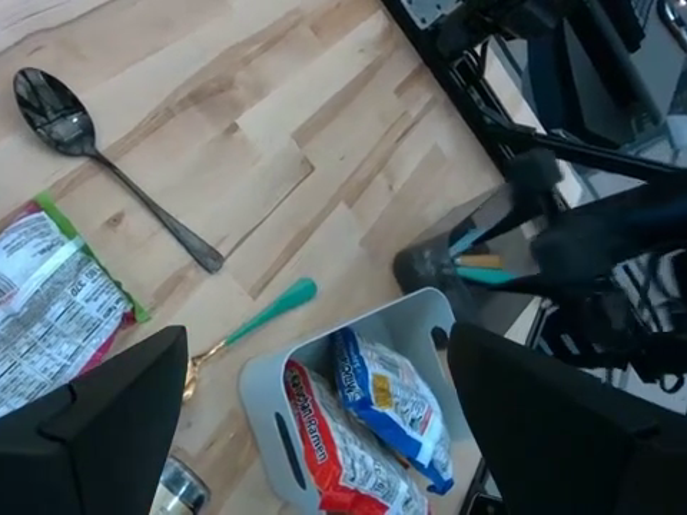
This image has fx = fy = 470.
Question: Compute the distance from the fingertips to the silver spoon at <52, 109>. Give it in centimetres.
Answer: 30.2 cm

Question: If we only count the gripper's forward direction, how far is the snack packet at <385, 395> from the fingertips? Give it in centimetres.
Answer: 19.4 cm

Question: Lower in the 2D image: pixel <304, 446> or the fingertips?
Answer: pixel <304, 446>

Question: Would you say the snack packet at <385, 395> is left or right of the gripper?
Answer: right

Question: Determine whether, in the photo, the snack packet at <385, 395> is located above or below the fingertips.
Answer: below

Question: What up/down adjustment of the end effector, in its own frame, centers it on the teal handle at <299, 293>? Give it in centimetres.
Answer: 12.0 cm down

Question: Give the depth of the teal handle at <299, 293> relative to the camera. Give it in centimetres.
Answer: 43.1 cm

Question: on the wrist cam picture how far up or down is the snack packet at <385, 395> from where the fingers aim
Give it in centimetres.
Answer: 15.6 cm down

